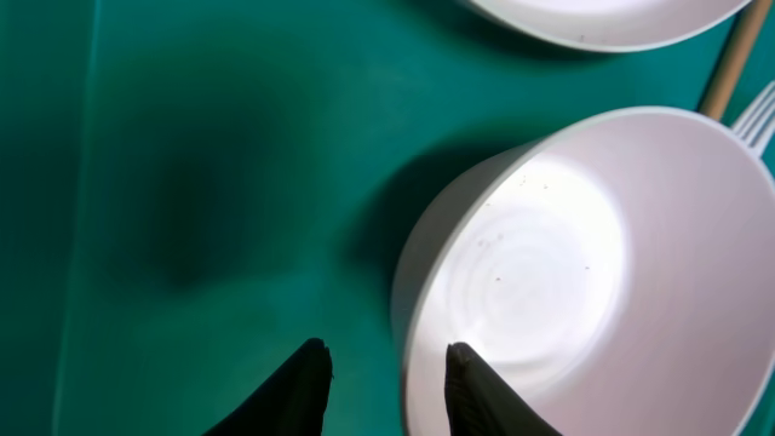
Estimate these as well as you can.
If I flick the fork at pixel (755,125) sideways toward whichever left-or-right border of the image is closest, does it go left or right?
Right

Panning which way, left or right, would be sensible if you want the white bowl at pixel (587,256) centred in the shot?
Right

